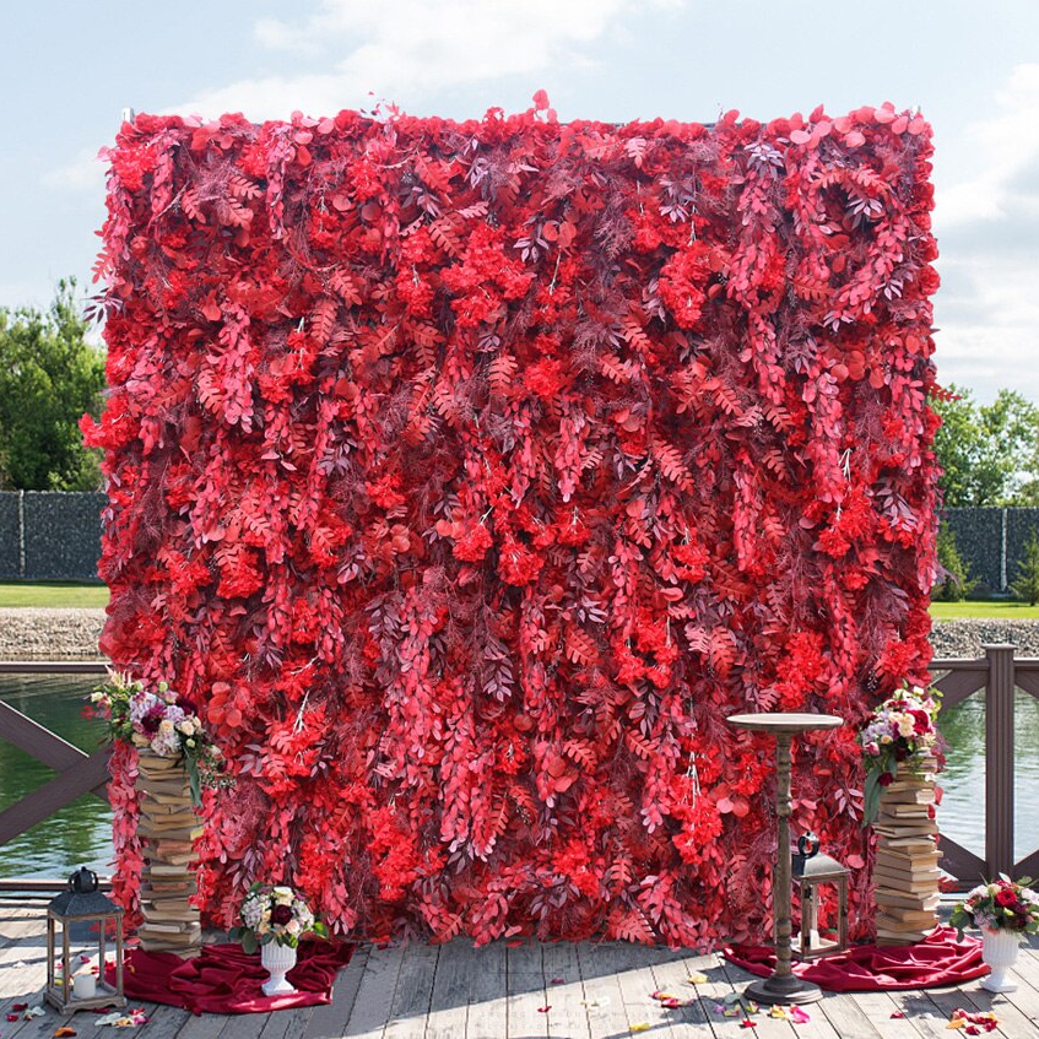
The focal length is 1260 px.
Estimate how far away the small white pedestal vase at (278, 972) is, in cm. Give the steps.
Opposite edges: (275, 941), (275, 997)
Physical size: about 17.3 cm
Apparent size = 997 - 941 = 56 px
Depth = focal length * physical size / apparent size = 1260 * 17.3 / 56 = 389.2 cm
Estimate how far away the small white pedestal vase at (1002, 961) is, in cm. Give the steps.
Opposite edges: (1002, 930), (1000, 993)
Physical size: about 19.8 cm
Apparent size = sqrt((1002 - 1000)^2 + (993 - 930)^2) = 63 px
Depth = focal length * physical size / apparent size = 1260 * 19.8 / 63 = 396.0 cm
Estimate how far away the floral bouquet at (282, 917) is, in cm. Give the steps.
Opposite edges: (236, 931), (327, 931)
Physical size: about 28.3 cm
Apparent size = 327 - 236 = 91 px
Depth = focal length * physical size / apparent size = 1260 * 28.3 / 91 = 391.8 cm
